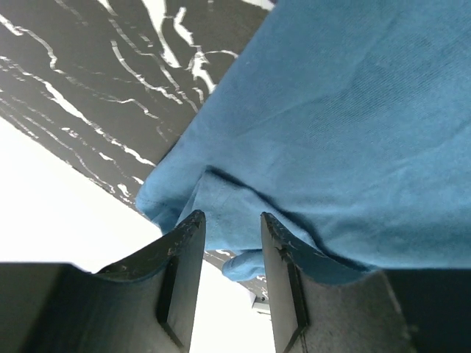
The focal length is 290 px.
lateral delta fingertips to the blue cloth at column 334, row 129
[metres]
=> 0.041 m to the right
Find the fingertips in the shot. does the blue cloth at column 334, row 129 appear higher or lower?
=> higher
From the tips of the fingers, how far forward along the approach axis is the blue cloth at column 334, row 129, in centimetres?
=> ~0.8 cm
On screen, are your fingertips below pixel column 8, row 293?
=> no
